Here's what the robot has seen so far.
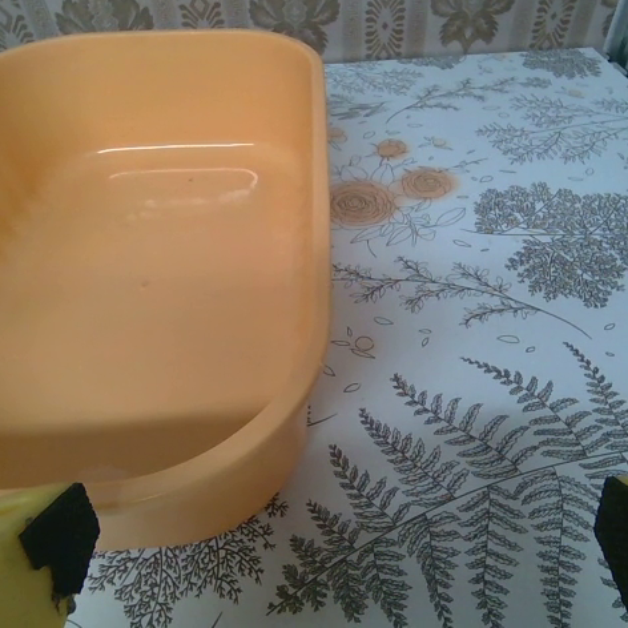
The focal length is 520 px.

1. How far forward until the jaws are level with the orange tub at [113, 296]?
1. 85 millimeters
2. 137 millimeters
2
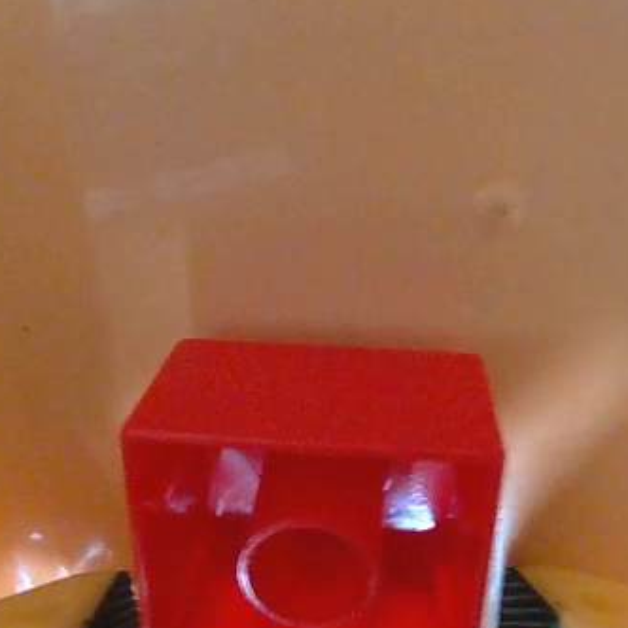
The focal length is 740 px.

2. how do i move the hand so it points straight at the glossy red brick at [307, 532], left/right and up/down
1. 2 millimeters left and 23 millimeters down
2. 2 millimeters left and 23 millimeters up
2
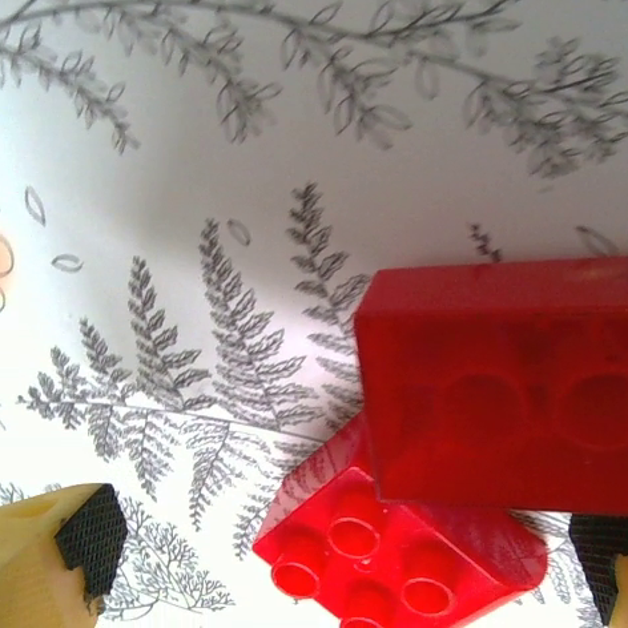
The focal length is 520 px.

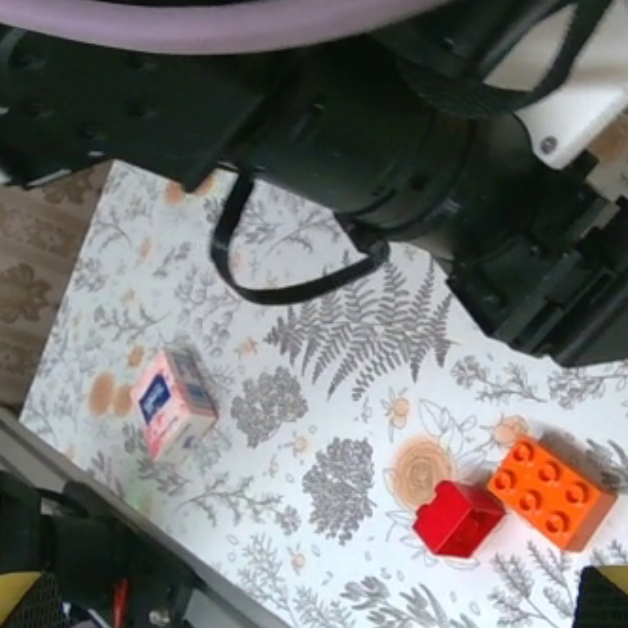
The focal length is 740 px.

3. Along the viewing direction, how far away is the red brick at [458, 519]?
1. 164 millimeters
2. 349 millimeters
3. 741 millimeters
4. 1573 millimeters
2
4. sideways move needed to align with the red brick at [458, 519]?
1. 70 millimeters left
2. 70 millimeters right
2
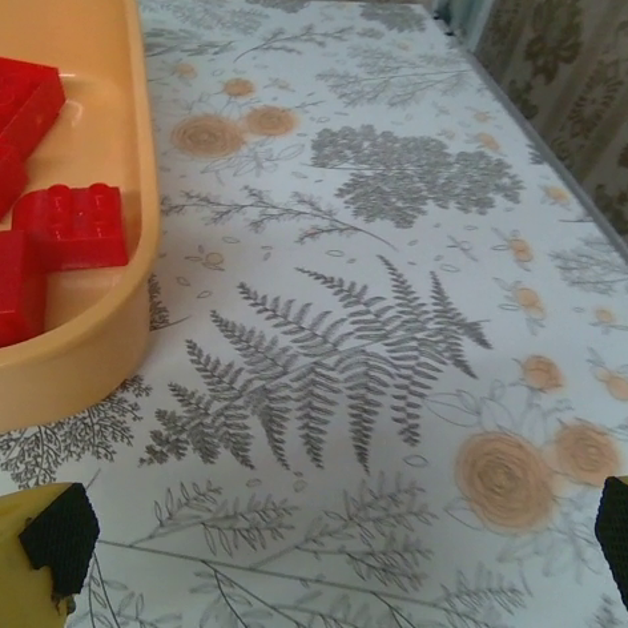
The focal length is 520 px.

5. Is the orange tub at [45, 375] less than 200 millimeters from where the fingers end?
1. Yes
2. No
1
